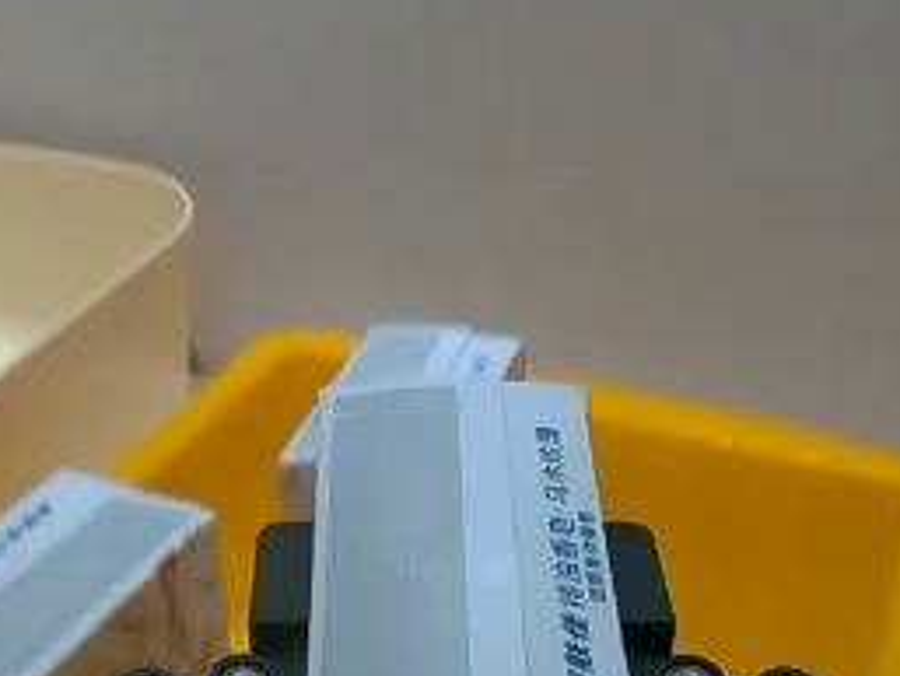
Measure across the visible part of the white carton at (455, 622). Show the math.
Real size ≈ 3.3 cm
Opposite edges: (312, 626), (617, 618)
Size in the image = √((617 - 312)² + (626 - 618)²) = 305 px
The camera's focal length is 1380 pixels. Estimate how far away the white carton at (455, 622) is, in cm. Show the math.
Depth = focal length · real size / size in the image = 1380 · 3.3 / 305 = 14.9 cm
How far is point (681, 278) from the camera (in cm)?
42.2
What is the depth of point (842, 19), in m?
0.373
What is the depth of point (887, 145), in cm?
38.2
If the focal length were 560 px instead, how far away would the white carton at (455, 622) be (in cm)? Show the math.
Depth = focal length · real size / size in the image = 560 · 3.3 / 305 = 6.1 cm
